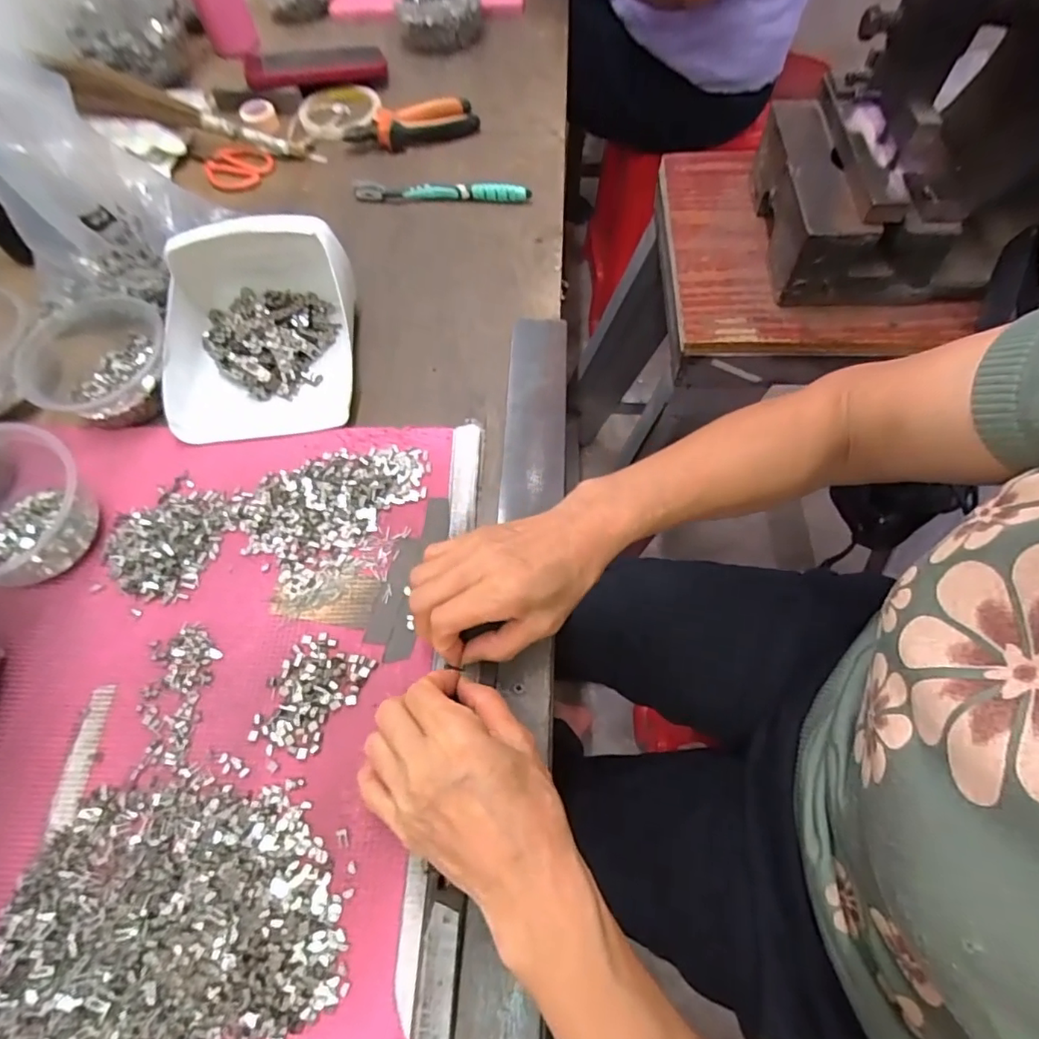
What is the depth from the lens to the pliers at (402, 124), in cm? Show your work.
Edge pixels: (343, 140), (478, 116)
Physical size parallel to the image plane ≈ 15.7 cm
Apparent size = √((478 - 343)² + (140 - 116)²) = 137 px
Focal length ≈ 560 px
Depth = focal length · physical size / apparent size = 560 · 15.7 / 137 = 64.2 cm
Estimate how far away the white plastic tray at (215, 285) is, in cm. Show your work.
Edge pixels: (261, 214), (261, 438)
Physical size parallel to the image plane ≈ 18.5 cm
Apparent size = 438 - 214 = 224 px
Depth = focal length · physical size / apparent size = 560 · 18.5 / 224 = 46.2 cm
